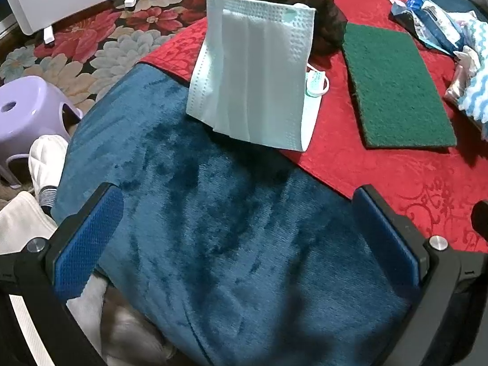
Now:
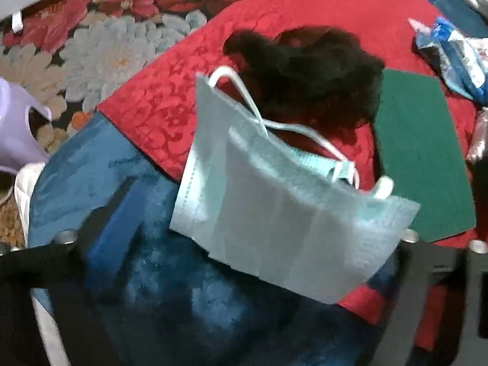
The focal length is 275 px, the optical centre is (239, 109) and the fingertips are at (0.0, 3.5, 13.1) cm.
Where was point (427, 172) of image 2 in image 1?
[401, 97]
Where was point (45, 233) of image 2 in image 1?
[82, 150]
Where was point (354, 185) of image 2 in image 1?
[325, 86]
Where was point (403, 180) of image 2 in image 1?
[378, 99]
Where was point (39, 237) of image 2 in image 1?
[76, 156]
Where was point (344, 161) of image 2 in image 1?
[317, 71]
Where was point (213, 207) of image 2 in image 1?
[216, 81]
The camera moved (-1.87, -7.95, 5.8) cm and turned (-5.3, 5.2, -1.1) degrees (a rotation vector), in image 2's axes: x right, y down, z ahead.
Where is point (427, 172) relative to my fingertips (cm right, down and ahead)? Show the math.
Match in image 1: (401, 97)
Lens distortion: too large to triangulate
Estimated depth: about 16.6 cm
Right of the camera: about 14.0 cm
Down from the camera: about 4.7 cm
From the fingertips = (right, down, depth) - fingertips = (14.0, 4.7, 16.6) - (0.0, 3.5, 13.1) = (14.0, 1.2, 3.5) cm
Between the fingers? no
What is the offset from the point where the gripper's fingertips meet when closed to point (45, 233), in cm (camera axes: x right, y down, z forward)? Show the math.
Match in image 1: (82, 150)
Lens distortion: too large to triangulate
Estimated depth: about 15.5 cm
Right of the camera: about -14.8 cm
Down from the camera: about 9.5 cm
From the fingertips = (right, down, depth) - fingertips = (-14.8, 9.5, 15.5) - (0.0, 3.5, 13.1) = (-14.8, 6.0, 2.4) cm
Between the fingers? no
